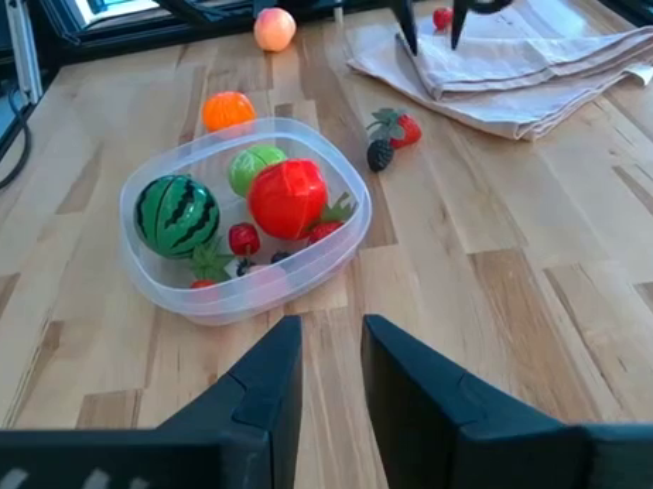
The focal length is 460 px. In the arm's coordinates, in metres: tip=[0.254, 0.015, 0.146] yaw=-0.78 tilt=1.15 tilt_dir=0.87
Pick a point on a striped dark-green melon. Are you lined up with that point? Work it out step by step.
Striped dark-green melon: pixel (177, 211)
Spot straight below the gripper: below the picture
Gap right in the picture ≈ -0.105 m
Gap up in the picture ≈ 0.172 m
Picture right, in the arm's axes = (cos(yaw), sin(yaw)) = (cos(-0.78), sin(-0.78)) = (0.711, -0.703)
Picture up, in the arm's axes = (-sin(yaw), cos(yaw)) = (0.703, 0.711)
Move = gap right × picture right + gap up × picture up = -0.105 × (0.711, -0.703) + 0.172 × (0.703, 0.711) = (0.046, 0.196) m
New position = tip + move = (0.254, 0.015) + (0.046, 0.196) = (0.300, 0.211) m
Length of the move = √(0.046² + 0.196²) = 0.201 m
Lined up (within 0.02 m)? 0.201 ≥ 0.02, so no
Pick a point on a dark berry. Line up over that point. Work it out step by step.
Dark berry: pixel (380, 150)
Spot straight below the gripper: below the picture
Gap right in the picture ≈ 0.040 m
Gap up in the picture ≈ 0.271 m
Picture right, in the arm's axes = (cos(yaw), sin(yaw)) = (cos(-0.78), sin(-0.78)) = (0.711, -0.703)
Picture up, in the arm's axes = (-sin(yaw), cos(yaw)) = (0.703, 0.711)
Move = gap right × picture right + gap up × picture up = 0.040 × (0.711, -0.703) + 0.271 × (0.703, 0.711) = (0.219, 0.165) m
New position = tip + move = (0.254, 0.015) + (0.219, 0.165) = (0.473, 0.180) m
Length of the move = √(0.219² + 0.165²) = 0.274 m
Already lined up (within 0.02 m)? 0.274 ≥ 0.02, so no
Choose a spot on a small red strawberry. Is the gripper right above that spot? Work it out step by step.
Small red strawberry: pixel (400, 129)
Spot straight below the gripper: below the picture
Gap right in the picture ≈ 0.059 m
Gap up in the picture ≈ 0.292 m
Picture right, in the arm's axes = (cos(yaw), sin(yaw)) = (cos(-0.78), sin(-0.78)) = (0.711, -0.703)
Picture up, in the arm's axes = (-sin(yaw), cos(yaw)) = (0.703, 0.711)
Move = gap right × picture right + gap up × picture up = 0.059 × (0.711, -0.703) + 0.292 × (0.703, 0.711) = (0.247, 0.166) m
New position = tip + move = (0.254, 0.015) + (0.247, 0.166) = (0.501, 0.181) m
Length of the move = √(0.247² + 0.166²) = 0.298 m
Lined up (within 0.02 m)? 0.298 ≥ 0.02, so no
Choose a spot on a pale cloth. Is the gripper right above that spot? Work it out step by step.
Pale cloth: pixel (509, 85)
Spot straight below the gripper: below the picture
Gap right in the picture ≈ 0.175 m
Gap up in the picture ≈ 0.365 m
Picture right, in the arm's axes = (cos(yaw), sin(yaw)) = (cos(-0.78), sin(-0.78)) = (0.711, -0.703)
Picture up, in the arm's axes = (-sin(yaw), cos(yaw)) = (0.703, 0.711)
Move = gap right × picture right + gap up × picture up = 0.175 × (0.711, -0.703) + 0.365 × (0.703, 0.711) = (0.381, 0.136) m
New position = tip + move = (0.254, 0.015) + (0.381, 0.136) = (0.635, 0.151) m
Length of the move = √(0.381² + 0.136²) = 0.405 m
Lined up (within 0.02 m)? 0.405 ≥ 0.02, so no
